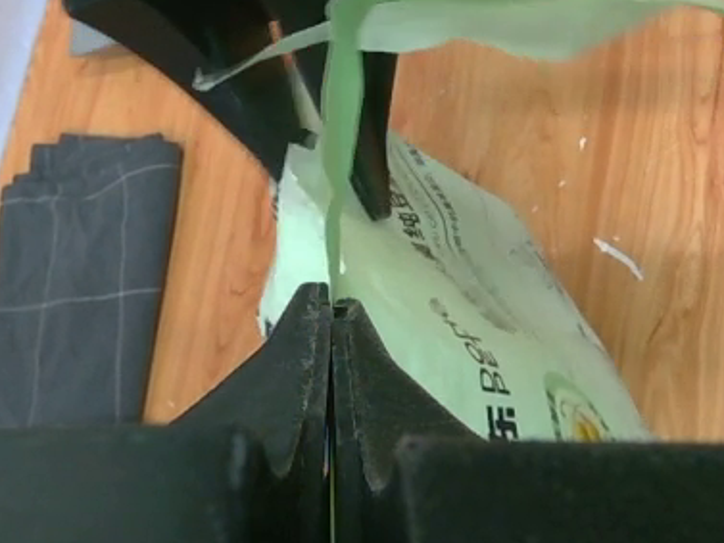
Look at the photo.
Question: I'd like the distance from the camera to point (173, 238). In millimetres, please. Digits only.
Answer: 579

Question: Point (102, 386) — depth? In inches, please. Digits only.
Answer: 21.8

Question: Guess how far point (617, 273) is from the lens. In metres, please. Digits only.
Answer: 0.410

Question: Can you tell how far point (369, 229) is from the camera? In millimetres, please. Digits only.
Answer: 224

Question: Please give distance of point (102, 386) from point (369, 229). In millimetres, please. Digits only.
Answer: 395

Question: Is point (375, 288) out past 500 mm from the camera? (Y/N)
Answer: N

